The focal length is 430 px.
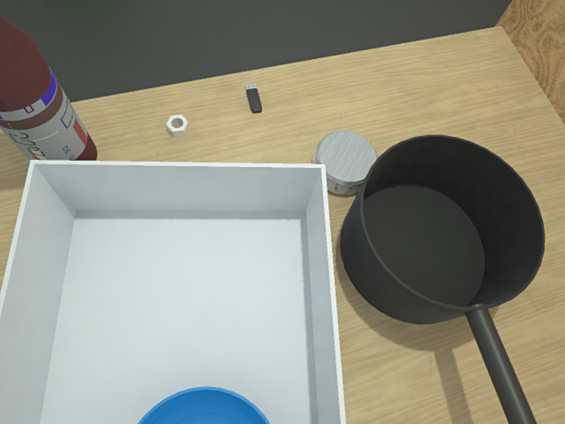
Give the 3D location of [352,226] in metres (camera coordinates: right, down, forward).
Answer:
(0.079, 0.016, 0.478)

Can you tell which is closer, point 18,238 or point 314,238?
point 18,238

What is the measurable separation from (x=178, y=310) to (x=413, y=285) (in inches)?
11.34

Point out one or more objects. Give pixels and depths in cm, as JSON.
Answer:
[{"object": "nut", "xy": [175, 121], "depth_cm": 59.2}, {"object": "can", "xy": [345, 160], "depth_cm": 55.9}, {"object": "pot", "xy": [447, 244], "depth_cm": 55.8}, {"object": "plug", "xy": [253, 99], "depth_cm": 61.8}]

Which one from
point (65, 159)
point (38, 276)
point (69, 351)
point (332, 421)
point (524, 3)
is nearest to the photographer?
point (332, 421)

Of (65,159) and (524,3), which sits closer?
(65,159)

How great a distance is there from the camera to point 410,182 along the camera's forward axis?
0.59 metres

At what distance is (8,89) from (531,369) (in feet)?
2.09

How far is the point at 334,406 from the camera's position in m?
0.38

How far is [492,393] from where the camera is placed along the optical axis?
1.619 feet

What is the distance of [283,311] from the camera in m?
0.51

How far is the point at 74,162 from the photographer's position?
43.1cm

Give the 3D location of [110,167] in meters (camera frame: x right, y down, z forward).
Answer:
(-0.177, -0.046, 0.438)

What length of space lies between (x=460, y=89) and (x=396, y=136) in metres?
0.15

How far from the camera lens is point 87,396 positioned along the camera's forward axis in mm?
454

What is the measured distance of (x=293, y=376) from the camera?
0.48m

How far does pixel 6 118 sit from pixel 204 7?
1.75m

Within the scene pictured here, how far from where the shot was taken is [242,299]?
0.51 metres
